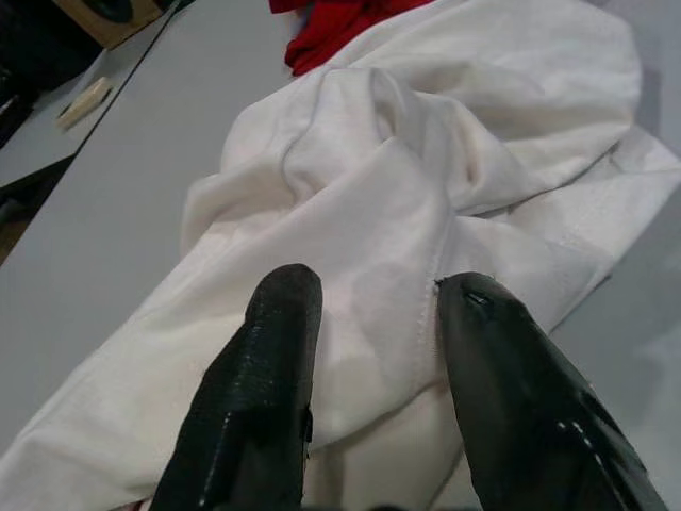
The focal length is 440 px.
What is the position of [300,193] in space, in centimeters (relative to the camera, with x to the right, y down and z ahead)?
(-1.3, -2.0, 13.7)

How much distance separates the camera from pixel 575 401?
62mm

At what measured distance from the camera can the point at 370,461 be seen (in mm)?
115

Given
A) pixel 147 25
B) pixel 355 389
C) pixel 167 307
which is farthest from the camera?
pixel 147 25

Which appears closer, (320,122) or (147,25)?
(320,122)

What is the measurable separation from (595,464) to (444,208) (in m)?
0.073

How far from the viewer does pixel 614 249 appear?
0.141m

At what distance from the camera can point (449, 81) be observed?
160mm

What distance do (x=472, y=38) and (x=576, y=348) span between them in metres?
0.132

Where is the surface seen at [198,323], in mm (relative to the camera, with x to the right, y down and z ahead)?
(-46, 21, 138)

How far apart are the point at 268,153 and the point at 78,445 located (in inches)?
4.22

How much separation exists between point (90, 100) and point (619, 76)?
2.544 feet

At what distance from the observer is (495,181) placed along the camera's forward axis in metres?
0.149

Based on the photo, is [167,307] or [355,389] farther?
[167,307]

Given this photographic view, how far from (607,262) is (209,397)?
0.428 feet

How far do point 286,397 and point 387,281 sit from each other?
0.174 feet

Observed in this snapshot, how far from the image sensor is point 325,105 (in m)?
0.138

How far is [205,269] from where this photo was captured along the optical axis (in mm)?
138

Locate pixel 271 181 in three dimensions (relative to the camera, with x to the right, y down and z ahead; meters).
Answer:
(-0.024, -0.025, 0.145)

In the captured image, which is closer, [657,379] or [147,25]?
[657,379]

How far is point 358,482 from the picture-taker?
0.116m

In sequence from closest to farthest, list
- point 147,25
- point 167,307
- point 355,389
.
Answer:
1. point 355,389
2. point 167,307
3. point 147,25

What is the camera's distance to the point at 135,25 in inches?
32.95
